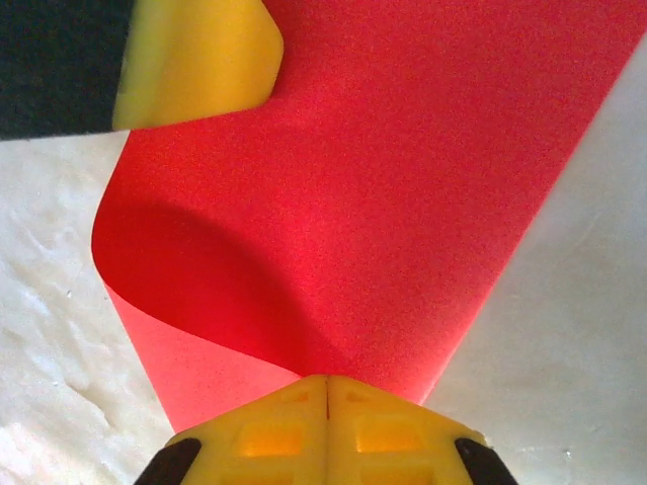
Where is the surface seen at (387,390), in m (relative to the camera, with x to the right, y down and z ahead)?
(0.016, 0.037, 0.099)

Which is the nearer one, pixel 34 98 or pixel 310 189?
pixel 34 98

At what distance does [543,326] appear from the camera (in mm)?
85

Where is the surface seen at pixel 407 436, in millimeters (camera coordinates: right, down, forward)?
(15, 34, 68)

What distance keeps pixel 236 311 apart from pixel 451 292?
0.06m

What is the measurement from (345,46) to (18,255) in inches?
5.28

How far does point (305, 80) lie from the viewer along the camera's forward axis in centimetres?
8.9

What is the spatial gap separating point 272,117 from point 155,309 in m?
0.06

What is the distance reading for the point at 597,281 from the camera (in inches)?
3.12

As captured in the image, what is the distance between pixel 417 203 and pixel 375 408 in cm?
4.3

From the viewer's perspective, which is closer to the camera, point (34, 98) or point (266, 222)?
point (34, 98)

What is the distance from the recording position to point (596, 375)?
3.28 inches

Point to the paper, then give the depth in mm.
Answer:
[404, 181], 87 mm

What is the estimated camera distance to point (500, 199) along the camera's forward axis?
8.2 centimetres

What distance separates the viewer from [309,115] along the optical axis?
9.1 centimetres

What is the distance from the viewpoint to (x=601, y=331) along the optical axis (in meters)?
0.08

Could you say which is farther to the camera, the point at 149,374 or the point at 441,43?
the point at 149,374

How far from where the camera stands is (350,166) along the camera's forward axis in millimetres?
90
